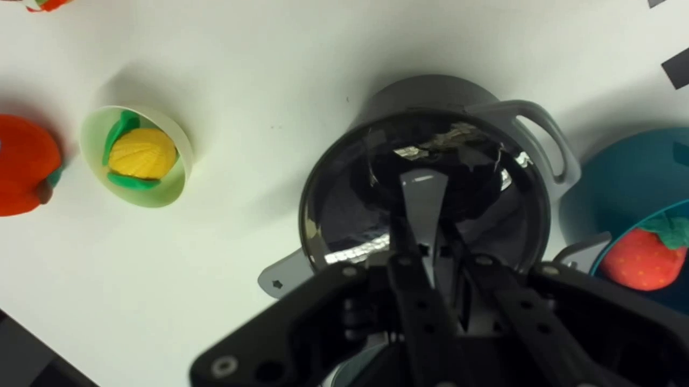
### Suppose the robot is aiming for the red toy strawberry at column 642, row 264 but is positioned above the lid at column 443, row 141 by mistake. To fix this, should it move right or left?
right

### If paint floods the photo upward from the bottom, does the lid stay clear of it longer than the red toy strawberry at column 642, row 264?
yes

### A gripper sweeps horizontally across the image from the left edge to the right edge. Which does it pass first, the red toy strawberry at column 642, row 264 or the lid?
the lid

### Using screen coordinates where y increases downward, is the dy needed to move a cursor from the lid to the red toy strawberry at column 642, row 264 negative or positive?
positive

